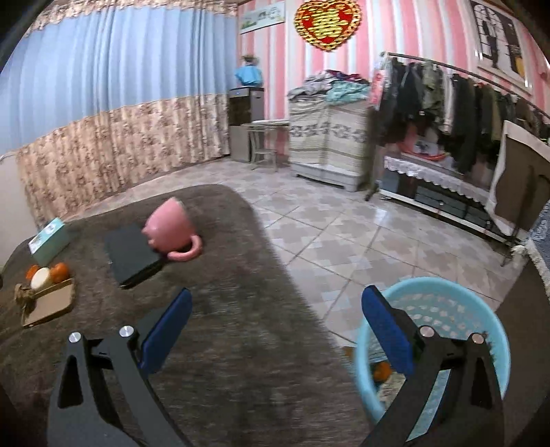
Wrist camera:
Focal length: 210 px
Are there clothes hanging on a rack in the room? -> Yes, on the right.
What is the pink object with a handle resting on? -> The dark tabletop
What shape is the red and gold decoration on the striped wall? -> A heart
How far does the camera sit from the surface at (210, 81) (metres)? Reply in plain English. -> The depth of the surface at (210, 81) is 2.20m.
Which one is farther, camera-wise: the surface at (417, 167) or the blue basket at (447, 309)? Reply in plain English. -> Comparing how far the surface at (417, 167) and the blue basket at (447, 309) are from the camera, the farther is the surface at (417, 167).
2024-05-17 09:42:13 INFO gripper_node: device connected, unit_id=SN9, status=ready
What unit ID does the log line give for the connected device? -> SN9
